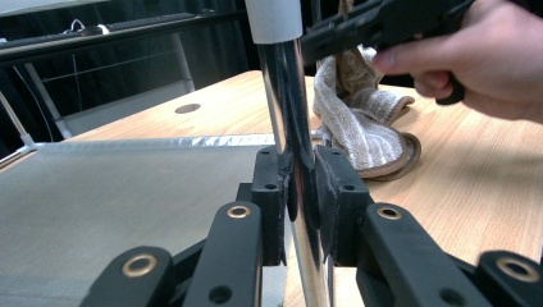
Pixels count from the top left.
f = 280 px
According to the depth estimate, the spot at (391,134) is 29.1 centimetres from the camera.
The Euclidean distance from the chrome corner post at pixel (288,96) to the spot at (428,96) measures 22.2 centimetres.
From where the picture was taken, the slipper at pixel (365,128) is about 29.9 centimetres away.
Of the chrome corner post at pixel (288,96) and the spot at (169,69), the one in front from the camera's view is the chrome corner post at pixel (288,96).
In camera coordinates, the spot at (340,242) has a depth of 8.1 centimetres.
